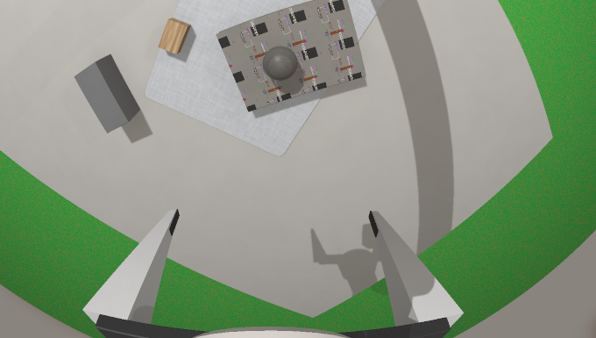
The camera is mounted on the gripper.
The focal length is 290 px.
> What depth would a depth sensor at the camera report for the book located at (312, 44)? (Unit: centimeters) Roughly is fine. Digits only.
36
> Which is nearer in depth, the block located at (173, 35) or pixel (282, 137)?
block located at (173, 35)
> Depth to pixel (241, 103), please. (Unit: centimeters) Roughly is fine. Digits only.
42
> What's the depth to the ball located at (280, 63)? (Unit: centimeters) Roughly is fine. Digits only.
33
